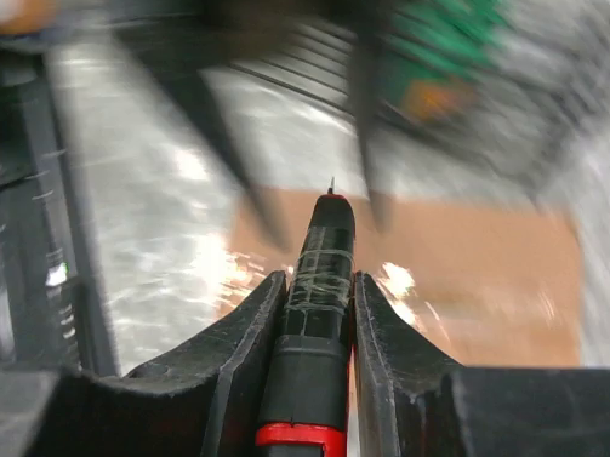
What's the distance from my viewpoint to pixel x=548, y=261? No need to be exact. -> 340 millimeters.
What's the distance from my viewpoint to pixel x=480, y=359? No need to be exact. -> 334 millimeters.
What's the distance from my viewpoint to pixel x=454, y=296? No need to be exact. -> 345 millimeters.
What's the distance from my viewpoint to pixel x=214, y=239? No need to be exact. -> 488 millimeters.
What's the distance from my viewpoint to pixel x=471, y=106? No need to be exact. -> 478 millimeters.
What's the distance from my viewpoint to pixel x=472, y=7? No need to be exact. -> 359 millimeters.
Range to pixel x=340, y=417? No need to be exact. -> 112 millimeters.
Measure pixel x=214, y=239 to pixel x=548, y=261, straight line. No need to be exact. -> 309 millimeters.
